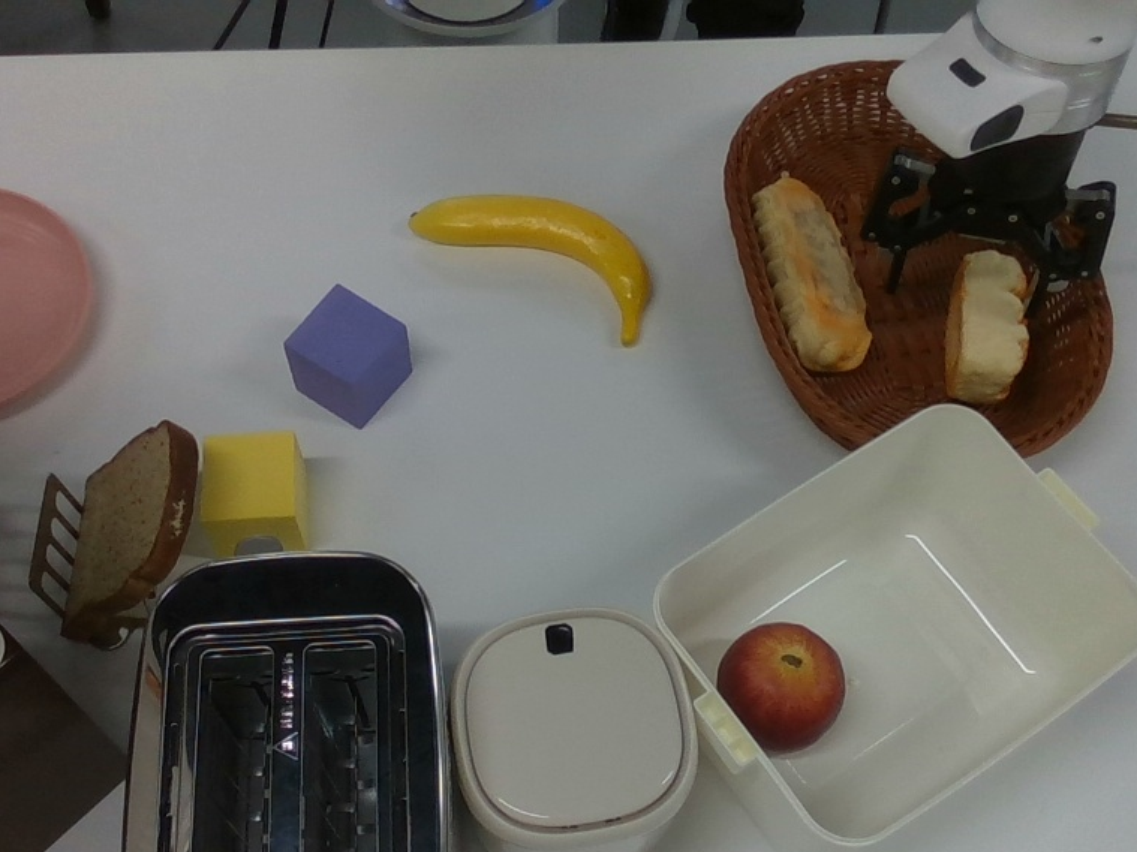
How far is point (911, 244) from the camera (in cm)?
88.2
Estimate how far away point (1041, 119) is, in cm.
74.1
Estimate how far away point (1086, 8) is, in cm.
69.2
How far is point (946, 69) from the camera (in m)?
0.742
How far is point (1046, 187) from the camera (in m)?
0.797
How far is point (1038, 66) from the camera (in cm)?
72.1
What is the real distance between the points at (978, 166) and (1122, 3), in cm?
12.4
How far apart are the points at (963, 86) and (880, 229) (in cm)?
15.2
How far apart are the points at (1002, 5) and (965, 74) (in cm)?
3.9
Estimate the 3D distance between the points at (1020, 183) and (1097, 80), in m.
0.077
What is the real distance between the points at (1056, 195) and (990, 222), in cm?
4.3
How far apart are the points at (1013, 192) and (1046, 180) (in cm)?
1.9
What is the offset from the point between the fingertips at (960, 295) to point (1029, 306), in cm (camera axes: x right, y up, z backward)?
4.1, -1.0, 1.8
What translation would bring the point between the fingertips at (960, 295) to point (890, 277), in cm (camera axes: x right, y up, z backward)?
-5.0, 1.1, 0.5
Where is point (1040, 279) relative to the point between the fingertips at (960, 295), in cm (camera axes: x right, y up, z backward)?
4.0, 0.3, 4.1
